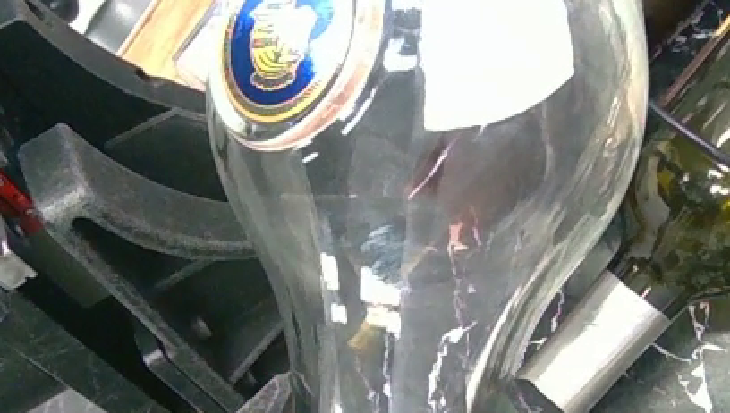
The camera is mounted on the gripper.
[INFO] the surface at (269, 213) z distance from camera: 5.0 in.
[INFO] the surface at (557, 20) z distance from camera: 4.9 in.
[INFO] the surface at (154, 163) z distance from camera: 8.2 in.
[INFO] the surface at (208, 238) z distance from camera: 6.7 in.
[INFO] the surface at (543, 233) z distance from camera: 4.9 in.
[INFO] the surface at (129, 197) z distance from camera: 6.2 in.
